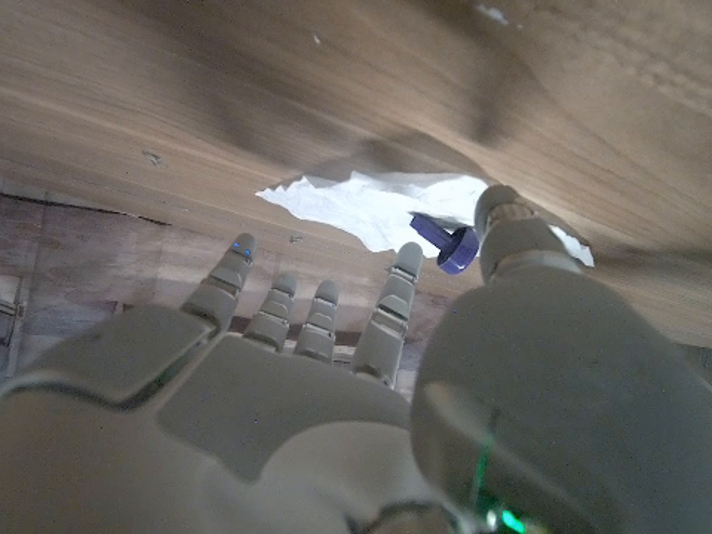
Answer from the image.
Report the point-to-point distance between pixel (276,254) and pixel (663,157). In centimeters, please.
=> Approximately 68.8 centimeters.
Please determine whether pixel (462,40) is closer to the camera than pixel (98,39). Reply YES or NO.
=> YES.
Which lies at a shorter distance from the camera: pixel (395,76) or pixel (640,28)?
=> Pixel (640,28).
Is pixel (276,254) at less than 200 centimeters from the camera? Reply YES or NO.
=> YES.
